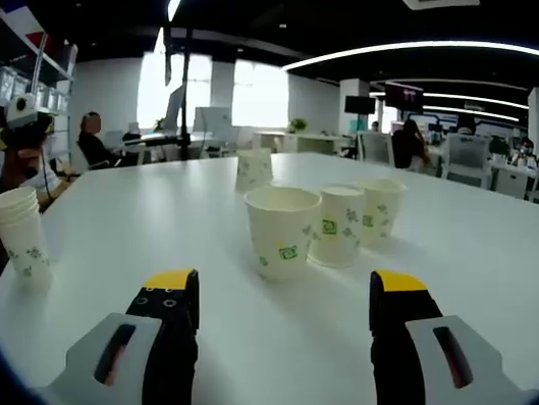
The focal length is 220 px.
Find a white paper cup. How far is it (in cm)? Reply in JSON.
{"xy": [282, 213], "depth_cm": 16.8}
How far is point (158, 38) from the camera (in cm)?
292.7
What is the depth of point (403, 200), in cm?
44.2
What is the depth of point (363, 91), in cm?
603.4
